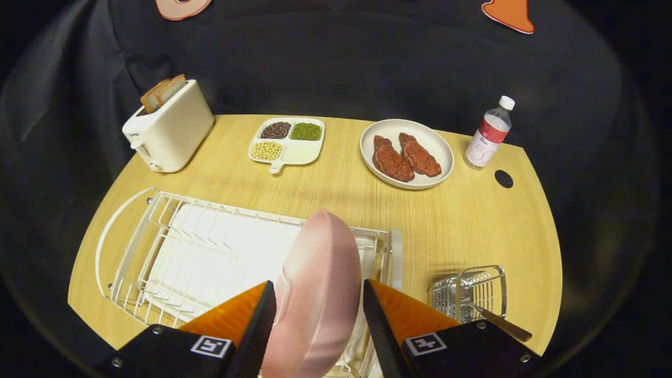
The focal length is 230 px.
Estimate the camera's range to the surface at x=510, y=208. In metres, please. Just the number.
0.365

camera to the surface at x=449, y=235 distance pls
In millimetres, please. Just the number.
341

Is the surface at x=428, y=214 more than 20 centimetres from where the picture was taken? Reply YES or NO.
YES

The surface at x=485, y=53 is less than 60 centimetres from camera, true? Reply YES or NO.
YES

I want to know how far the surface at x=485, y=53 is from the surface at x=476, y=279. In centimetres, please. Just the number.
51.1

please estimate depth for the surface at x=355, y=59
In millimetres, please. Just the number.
455

